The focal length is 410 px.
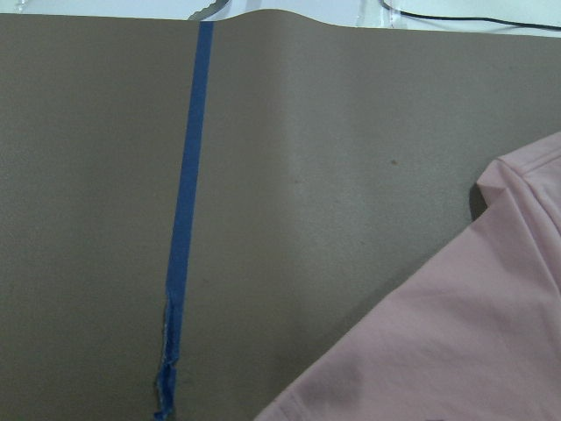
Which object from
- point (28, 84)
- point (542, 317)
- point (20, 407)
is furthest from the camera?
point (28, 84)

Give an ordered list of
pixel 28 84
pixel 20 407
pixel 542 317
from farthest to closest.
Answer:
pixel 28 84, pixel 542 317, pixel 20 407

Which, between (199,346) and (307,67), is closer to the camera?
(199,346)

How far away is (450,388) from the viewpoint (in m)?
0.189

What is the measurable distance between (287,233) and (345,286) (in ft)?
0.137

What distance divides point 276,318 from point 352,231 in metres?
0.063

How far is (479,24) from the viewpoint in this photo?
1.510 ft

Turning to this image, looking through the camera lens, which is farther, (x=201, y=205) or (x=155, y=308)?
(x=201, y=205)

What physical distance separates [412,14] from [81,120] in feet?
1.257

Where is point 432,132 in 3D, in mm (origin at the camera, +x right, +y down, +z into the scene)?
(95, -50, 257)

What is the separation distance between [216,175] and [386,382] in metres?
0.140

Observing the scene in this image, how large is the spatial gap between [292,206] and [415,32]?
0.173 metres

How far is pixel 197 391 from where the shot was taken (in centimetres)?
18.4

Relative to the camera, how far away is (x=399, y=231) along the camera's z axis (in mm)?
225

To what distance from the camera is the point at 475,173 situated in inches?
9.63

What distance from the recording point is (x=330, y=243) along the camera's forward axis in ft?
0.721

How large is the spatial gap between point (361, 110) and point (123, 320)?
0.611ft

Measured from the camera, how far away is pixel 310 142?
24.9cm

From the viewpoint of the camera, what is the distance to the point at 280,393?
185mm

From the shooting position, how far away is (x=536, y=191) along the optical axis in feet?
0.788

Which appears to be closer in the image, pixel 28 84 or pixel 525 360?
pixel 525 360

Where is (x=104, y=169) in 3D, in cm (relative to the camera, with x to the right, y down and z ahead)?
(-10.1, -2.5, 23.4)

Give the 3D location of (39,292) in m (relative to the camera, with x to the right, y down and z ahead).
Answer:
(-0.120, 0.039, 0.201)
